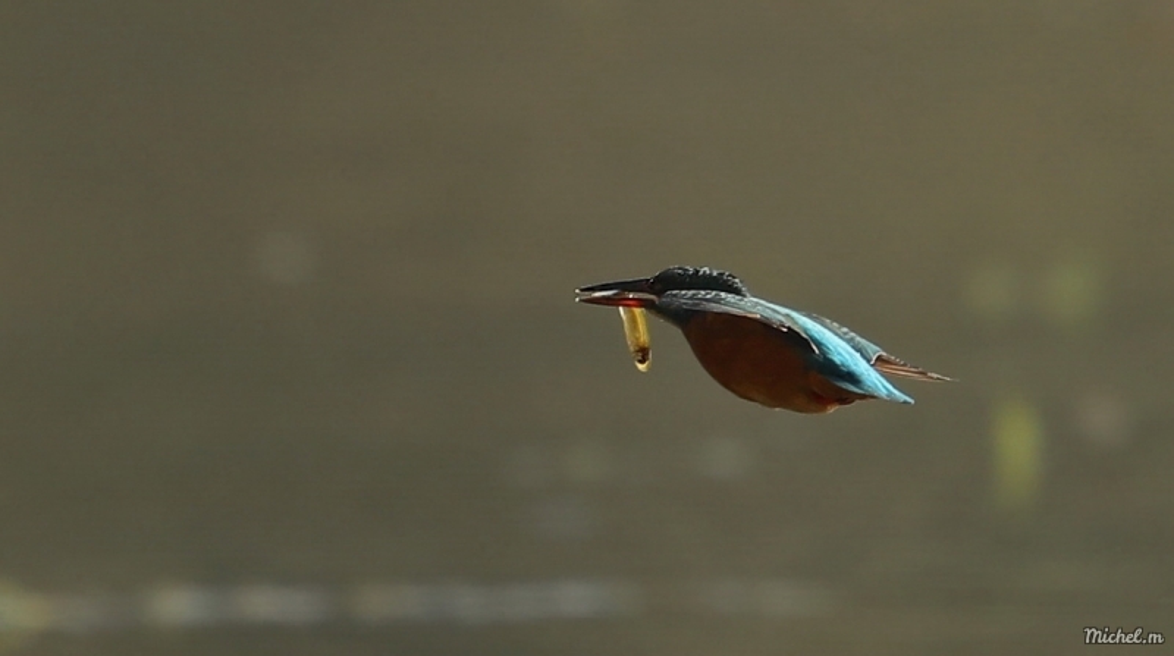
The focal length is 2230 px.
Prompt: does the camera sit more than 70 centimetres from the kingfisher
Response: yep

